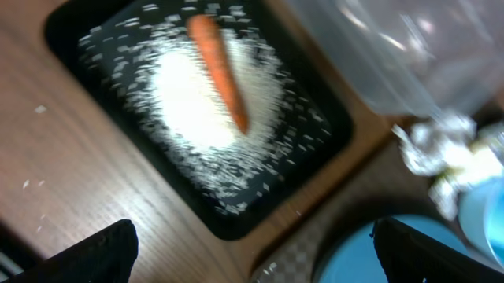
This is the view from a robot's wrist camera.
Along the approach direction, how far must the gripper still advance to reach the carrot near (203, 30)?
20.2 cm
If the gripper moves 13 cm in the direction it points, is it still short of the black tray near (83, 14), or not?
yes
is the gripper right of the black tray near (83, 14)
yes
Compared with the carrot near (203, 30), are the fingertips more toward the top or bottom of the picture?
bottom
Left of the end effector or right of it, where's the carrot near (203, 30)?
left
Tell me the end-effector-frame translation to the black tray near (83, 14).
left by 16.8 cm, then up by 7.5 cm, then forward by 20.8 cm
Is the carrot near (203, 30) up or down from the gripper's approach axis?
up
